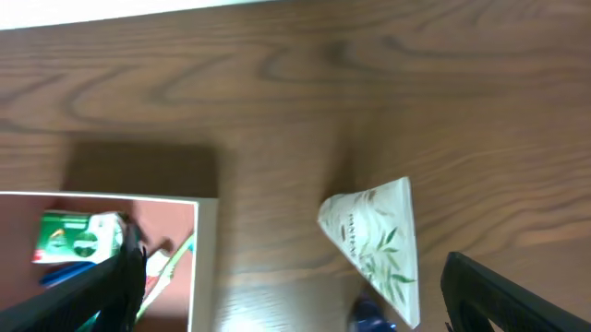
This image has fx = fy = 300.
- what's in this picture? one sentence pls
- A wooden tabletop seen from above, with an open box of small items on the left, a white leaf-patterned object on the right, something dark blue near the bottom edge, and dark gripper fingers in the lower corners.
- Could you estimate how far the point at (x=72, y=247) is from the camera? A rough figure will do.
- about 31 centimetres
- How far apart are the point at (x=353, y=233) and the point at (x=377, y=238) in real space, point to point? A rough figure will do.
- about 3 centimetres
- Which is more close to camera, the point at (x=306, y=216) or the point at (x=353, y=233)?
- the point at (x=353, y=233)
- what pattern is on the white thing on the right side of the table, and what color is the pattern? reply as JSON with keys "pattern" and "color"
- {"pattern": "leaves", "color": "green"}
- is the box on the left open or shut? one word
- open
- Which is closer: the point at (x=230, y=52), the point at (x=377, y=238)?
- the point at (x=377, y=238)
